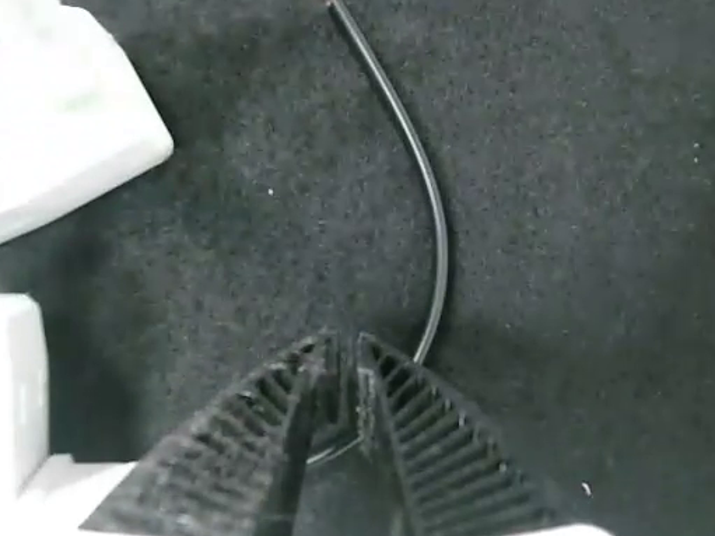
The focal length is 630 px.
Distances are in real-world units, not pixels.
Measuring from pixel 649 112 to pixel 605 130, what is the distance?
0.013 meters

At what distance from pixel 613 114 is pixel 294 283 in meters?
0.096

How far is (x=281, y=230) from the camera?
16.7 cm

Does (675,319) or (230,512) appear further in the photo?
(675,319)

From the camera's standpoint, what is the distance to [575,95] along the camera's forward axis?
0.543 ft

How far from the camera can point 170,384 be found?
0.547 ft

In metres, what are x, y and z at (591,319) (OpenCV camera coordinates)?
(0.062, 0.014, 0.163)

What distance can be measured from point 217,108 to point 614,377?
12.6cm

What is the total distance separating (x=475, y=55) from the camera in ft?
0.548

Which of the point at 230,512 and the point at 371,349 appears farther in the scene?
the point at 371,349

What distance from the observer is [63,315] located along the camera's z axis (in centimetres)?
16.7

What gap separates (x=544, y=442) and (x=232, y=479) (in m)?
0.096

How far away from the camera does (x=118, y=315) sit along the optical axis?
0.548 feet

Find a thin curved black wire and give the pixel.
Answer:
(437, 213)

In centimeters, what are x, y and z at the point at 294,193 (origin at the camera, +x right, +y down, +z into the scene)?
(-1.6, -1.9, 16.7)

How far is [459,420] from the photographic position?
0.340 feet

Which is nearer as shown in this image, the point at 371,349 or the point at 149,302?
the point at 371,349

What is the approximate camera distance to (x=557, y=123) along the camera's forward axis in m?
0.165
